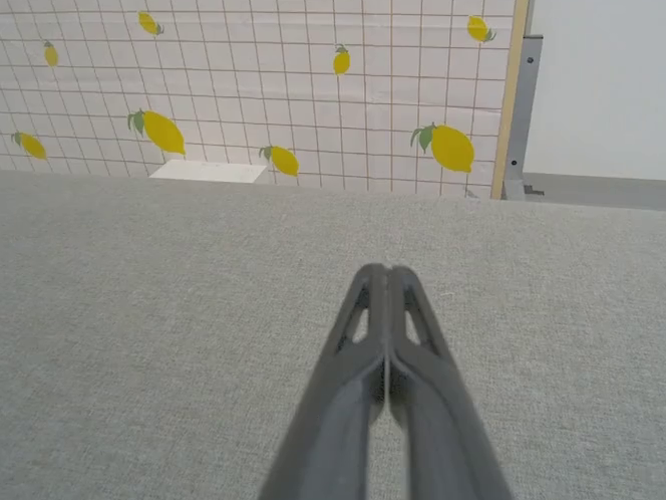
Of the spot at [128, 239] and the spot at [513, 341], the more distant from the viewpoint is the spot at [128, 239].
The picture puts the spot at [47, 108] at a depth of 107.6 centimeters.
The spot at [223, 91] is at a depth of 95.2 centimeters.
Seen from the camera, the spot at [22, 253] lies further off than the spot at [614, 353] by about 12.1 centimeters.
